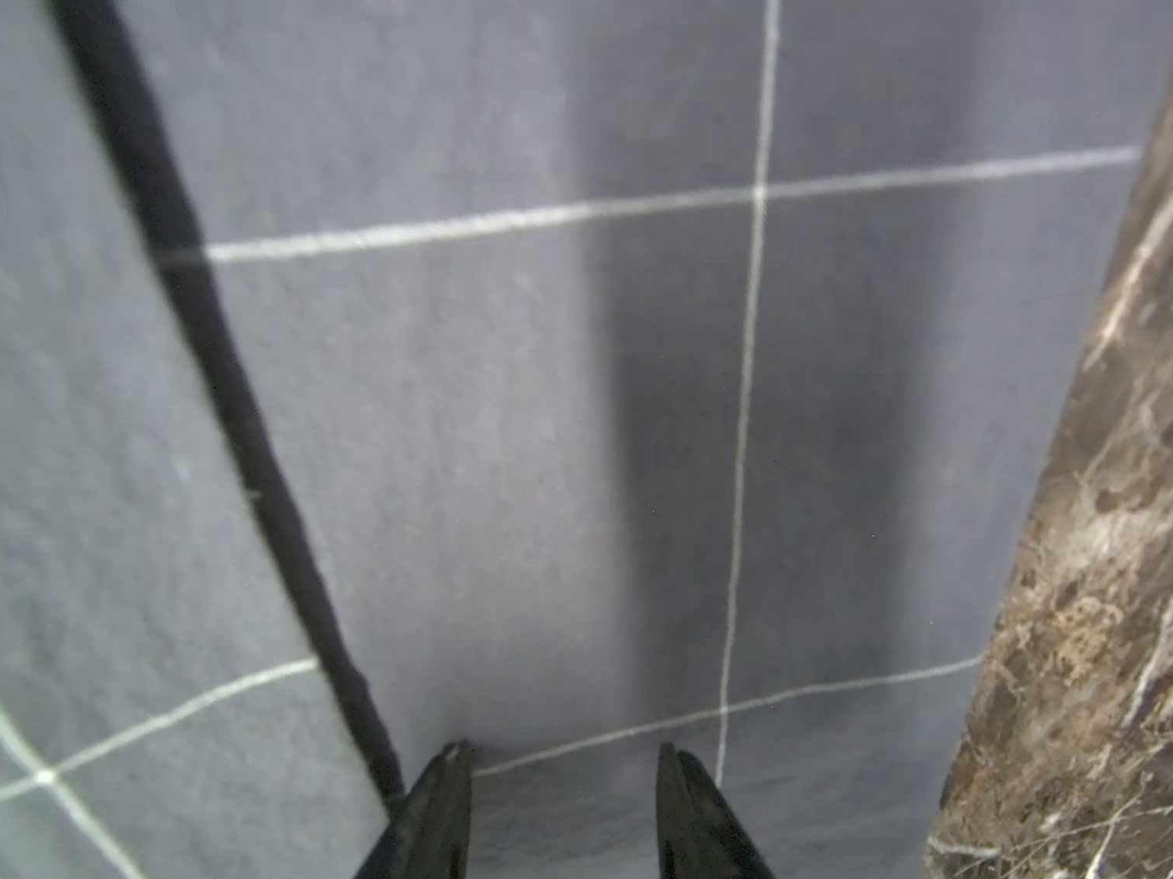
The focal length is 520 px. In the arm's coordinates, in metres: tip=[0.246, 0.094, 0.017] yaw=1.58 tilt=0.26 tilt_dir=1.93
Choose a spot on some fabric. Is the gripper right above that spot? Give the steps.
Fabric: at (504, 482)
Spot straight below the gripper: (549, 728)
Offset right in the image ≈ -0.008 m
Offset up in the image ≈ 0.051 m
Image right, in the arm's axes = (cos(yaw), sin(yaw)) = (cos(1.58), sin(1.58)) = (-0.009, 1.000)
Image up, in the arm's axes = (-sin(yaw), cos(yaw)) = (-1.000, -0.009)
Move = offset right · image right + offset up · image up = -0.008 · (-0.009, 1.000) + 0.051 · (-1.000, -0.009) = (-0.051, -0.008) m
Target = tip + move = (0.246, 0.094) + (-0.051, -0.008) = (0.195, 0.086) m
Length of the move = √((-0.051)² + (-0.008)²) = 0.052 m
Lined up (within 0.02 m)? 0.052 ≥ 0.02, so no
